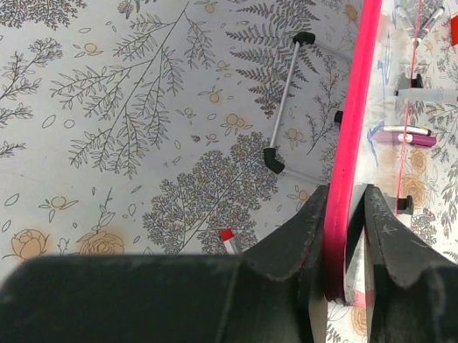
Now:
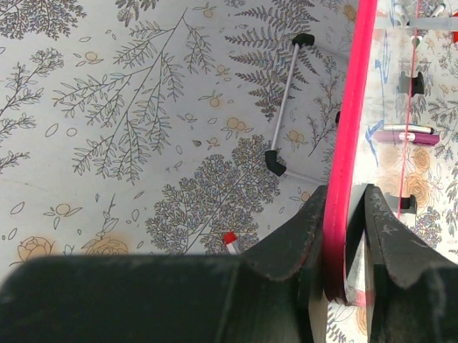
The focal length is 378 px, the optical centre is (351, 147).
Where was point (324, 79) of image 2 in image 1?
[324, 78]
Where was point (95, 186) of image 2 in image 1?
[91, 179]
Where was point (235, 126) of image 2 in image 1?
[234, 122]
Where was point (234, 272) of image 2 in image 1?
on the gripper
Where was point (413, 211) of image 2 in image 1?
[410, 212]
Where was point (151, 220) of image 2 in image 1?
[147, 215]
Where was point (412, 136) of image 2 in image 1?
[410, 138]
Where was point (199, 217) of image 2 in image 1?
[196, 213]
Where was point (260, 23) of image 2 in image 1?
[261, 19]
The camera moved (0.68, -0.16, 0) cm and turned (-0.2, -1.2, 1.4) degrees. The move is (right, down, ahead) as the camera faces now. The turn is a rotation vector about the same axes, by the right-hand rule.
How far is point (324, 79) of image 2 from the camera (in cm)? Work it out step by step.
Same point in image 1: (324, 78)
Lens distortion: small
Corrected for the turn = (324, 78) rotated by (0.2, 1.2, -1.4) degrees = (330, 77)
Parallax in x = 330 - 324 = 6 px, too small to triangulate
Depth by eye ~ 40.8 cm
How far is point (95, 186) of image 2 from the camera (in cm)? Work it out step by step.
Same point in image 1: (91, 179)
Lens distortion: small
Corrected for the turn = (91, 179) rotated by (0.2, 1.2, -1.4) degrees = (103, 183)
Parallax in x = 103 - 95 = 8 px, too small to triangulate
Depth by eye ~ 26.8 cm
